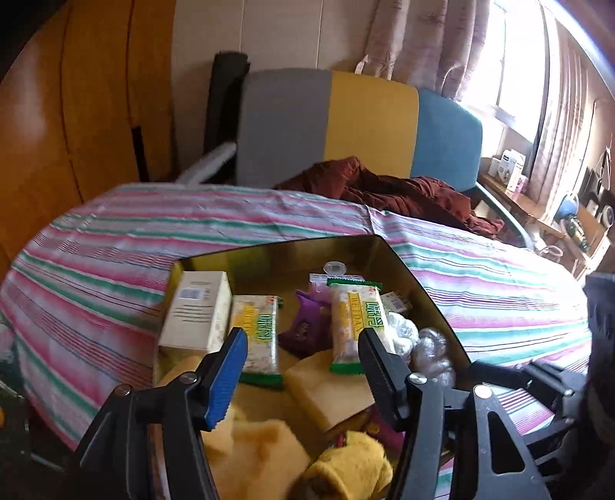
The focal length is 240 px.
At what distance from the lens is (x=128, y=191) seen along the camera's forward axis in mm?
516

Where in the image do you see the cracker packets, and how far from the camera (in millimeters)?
(354,323), 204 millimeters

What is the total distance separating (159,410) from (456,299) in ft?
1.243

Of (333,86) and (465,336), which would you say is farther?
(333,86)

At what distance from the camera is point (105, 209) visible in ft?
1.472

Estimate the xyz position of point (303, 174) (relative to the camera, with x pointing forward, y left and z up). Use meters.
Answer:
(0.610, -0.002, 0.258)

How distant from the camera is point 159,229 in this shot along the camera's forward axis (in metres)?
0.390

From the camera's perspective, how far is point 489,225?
0.573 m

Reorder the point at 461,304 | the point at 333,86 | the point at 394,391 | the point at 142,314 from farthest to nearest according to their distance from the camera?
the point at 333,86 → the point at 461,304 → the point at 142,314 → the point at 394,391

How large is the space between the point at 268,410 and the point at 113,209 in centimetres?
59.5

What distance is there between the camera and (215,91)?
82.0 cm

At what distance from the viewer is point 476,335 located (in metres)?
0.260

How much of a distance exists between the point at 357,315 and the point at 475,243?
17.18 inches

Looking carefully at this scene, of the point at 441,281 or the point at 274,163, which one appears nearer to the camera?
the point at 441,281

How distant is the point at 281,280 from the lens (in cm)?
31.5

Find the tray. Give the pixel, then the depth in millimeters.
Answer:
(416, 287), 251 millimeters

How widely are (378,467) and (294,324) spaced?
0.159 meters

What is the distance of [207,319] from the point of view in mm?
200

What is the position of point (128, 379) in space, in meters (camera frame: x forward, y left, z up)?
(0.190, 0.194, -0.122)
